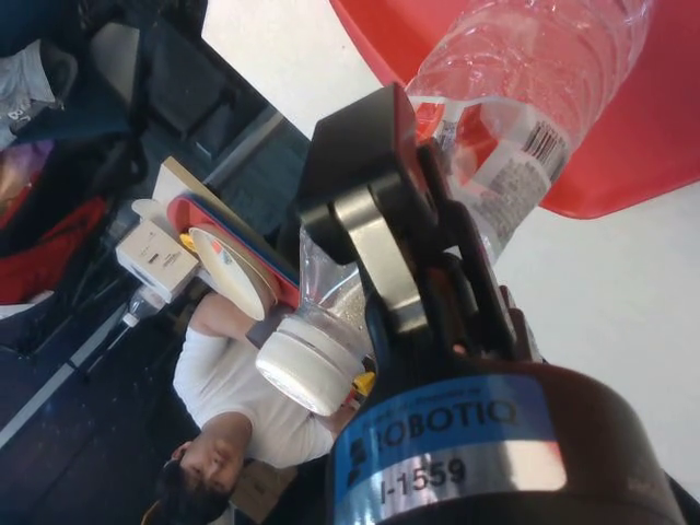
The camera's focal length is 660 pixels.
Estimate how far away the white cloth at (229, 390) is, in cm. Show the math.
Actual size ≈ 48.6 cm
Endpoints: (185, 340), (295, 464)
Size in pixels = √((295 - 185)² + (464 - 340)²) = 166 px
Distance from the camera = focal length × actual size / size in pixels = 660 × 48.6 / 166 = 193.2 cm
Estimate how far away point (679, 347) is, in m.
0.536
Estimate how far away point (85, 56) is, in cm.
192.9
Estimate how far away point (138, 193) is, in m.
2.965
